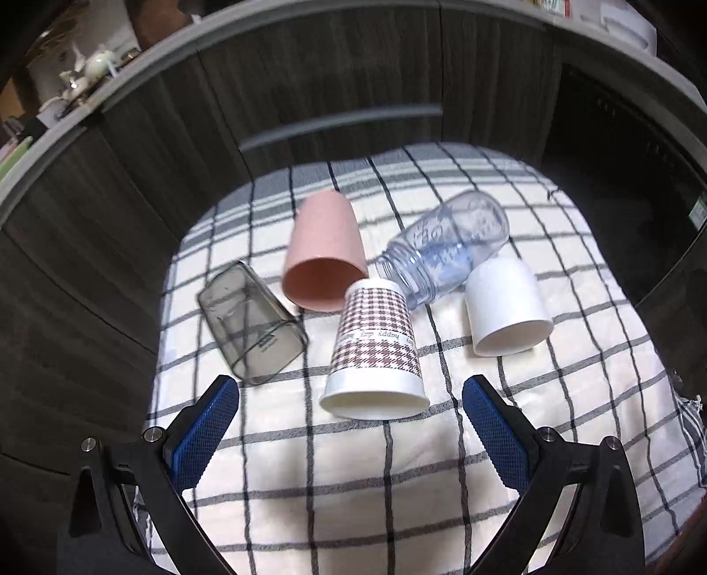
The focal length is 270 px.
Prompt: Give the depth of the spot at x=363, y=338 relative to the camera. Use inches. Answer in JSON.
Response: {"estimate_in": 6.8}

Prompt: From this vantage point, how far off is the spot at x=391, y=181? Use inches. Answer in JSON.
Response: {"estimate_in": 13.6}

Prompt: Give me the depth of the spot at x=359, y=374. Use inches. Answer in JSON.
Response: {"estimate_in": 6.1}

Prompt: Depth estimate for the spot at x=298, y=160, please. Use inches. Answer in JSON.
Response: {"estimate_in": 28.5}

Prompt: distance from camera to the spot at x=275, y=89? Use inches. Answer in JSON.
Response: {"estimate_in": 20.4}

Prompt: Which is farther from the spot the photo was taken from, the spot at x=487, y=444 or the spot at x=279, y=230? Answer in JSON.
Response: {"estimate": "spot at x=279, y=230"}

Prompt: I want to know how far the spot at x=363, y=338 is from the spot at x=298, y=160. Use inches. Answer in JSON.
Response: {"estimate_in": 28.5}

